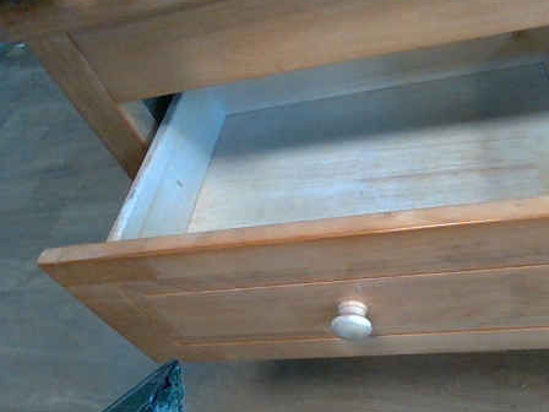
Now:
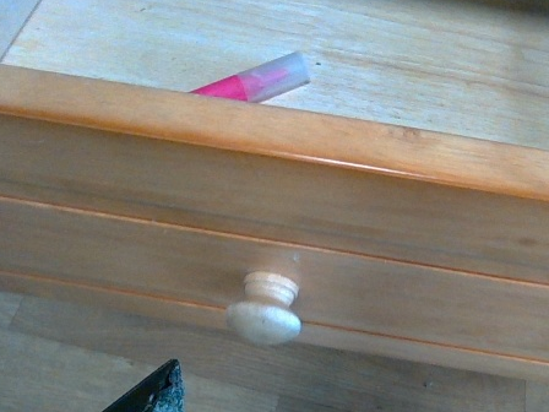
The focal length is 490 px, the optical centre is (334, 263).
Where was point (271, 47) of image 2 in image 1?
[331, 184]
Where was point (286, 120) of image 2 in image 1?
[336, 223]
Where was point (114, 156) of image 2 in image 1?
[271, 254]
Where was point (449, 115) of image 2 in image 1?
[446, 196]
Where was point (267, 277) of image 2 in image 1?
[348, 303]
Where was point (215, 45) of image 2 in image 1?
[298, 193]
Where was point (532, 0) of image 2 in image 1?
[489, 110]
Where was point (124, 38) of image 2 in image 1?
[247, 202]
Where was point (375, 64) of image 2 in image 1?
[395, 177]
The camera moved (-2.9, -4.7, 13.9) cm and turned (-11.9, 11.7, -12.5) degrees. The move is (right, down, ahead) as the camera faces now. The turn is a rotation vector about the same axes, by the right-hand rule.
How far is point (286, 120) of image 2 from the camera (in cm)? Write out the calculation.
Match in image 1: (336, 223)
Lens distortion: small
Without the rotation = (336, 223) rotated by (11.9, -11.7, 12.5) degrees = (254, 106)
Disparity in x = 254 - 286 = -32 px
Pixels from centre = 254 - 334 = -80 px
Depth = (focal length * move right - pixels from centre * move ahead) / disparity = (490 * (-2.9) - (-80) * 13.9) / (-32) = (-1421 - (-1112)) / (-32) = -309 / (-32) = 9.7 cm
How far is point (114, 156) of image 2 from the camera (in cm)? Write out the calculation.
Match in image 1: (271, 254)
Lens distortion: small
Without the rotation = (271, 254) rotated by (11.9, -11.7, 12.5) degrees = (177, 122)
Disparity in x = 177 - 114 = 63 px
Pixels from centre = 177 - 334 = -157 px
Depth = (focal length * move right - pixels from centre * move ahead) / disparity = (490 * (-2.9) - (-157) * 13.9) / 63 = (-1421 - (-2182.3)) / 63 = 761.3 / 63 = 12.1 cm
